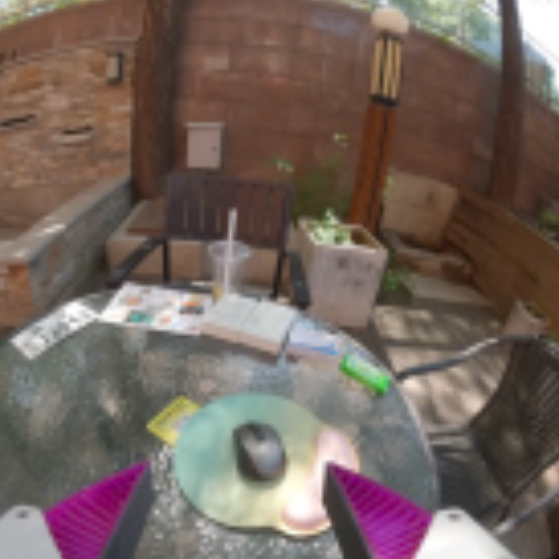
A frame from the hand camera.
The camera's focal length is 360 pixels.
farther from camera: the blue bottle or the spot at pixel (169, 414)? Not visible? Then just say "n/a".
n/a

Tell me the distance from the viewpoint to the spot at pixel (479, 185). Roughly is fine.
12 ft

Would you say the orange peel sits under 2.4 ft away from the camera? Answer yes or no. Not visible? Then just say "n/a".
n/a

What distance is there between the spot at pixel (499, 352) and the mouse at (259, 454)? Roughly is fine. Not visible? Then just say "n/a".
8 ft

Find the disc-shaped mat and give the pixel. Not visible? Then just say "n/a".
(222, 483)

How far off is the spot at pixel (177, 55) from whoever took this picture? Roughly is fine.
9 ft

